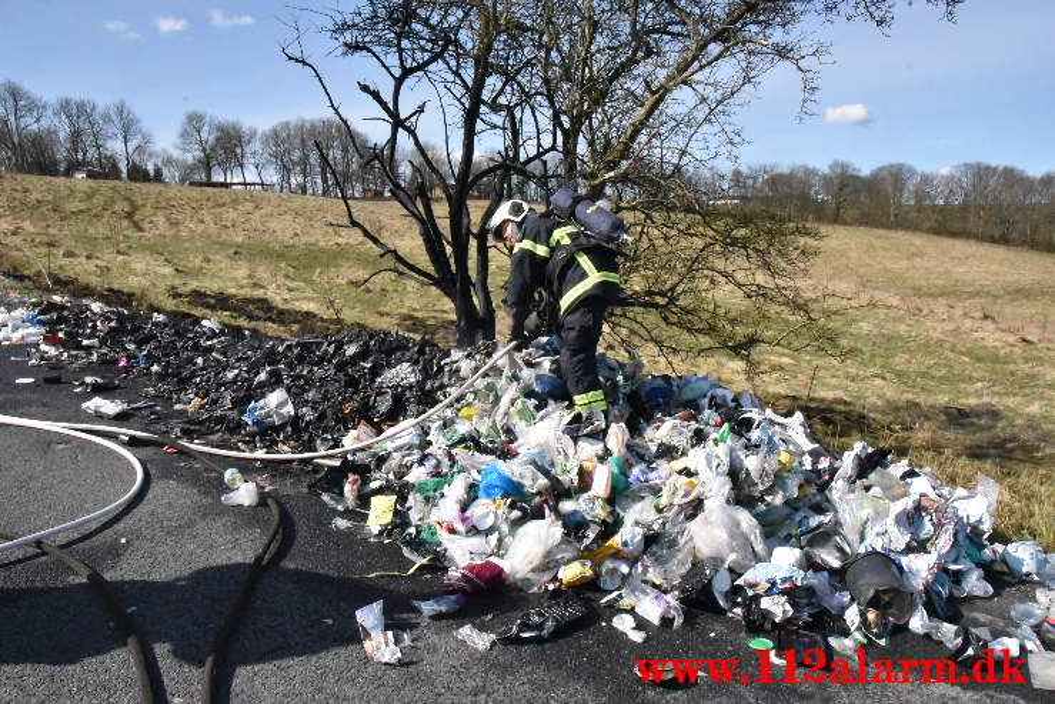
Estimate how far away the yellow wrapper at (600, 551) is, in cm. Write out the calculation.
Edge pixels: (578, 559), (617, 537)
Physical size ≈ 22.6 cm
Size in the image = sqrt((617 - 578)^2 + (559 - 537)^2) = 45 px
Focal length ≈ 680 px
Depth = focal length * physical size / size in the image = 680 * 22.6 / 45 = 341.5 cm
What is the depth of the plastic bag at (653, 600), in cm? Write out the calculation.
Edge pixels: (623, 588), (682, 622)
Physical size ≈ 31.8 cm
Size in the image = sqrt((682 - 623)^2 + (622 - 588)^2) = 68 px
Depth = focal length * physical size / size in the image = 680 * 31.8 / 68 = 318.0 cm
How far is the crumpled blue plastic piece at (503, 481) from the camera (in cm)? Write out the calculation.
Edge pixels: (478, 491), (524, 491)
Physical size ≈ 25.7 cm
Size in the image = 524 - 478 = 46 px
Depth = focal length * physical size / size in the image = 680 * 25.7 / 46 = 379.9 cm
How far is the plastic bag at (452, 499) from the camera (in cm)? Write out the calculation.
Edge pixels: (462, 472), (455, 533)
Physical size ≈ 34.6 cm
Size in the image = sqrt((462 - 455)^2 + (533 - 472)^2) = 61 px
Depth = focal length * physical size / size in the image = 680 * 34.6 / 61 = 385.7 cm
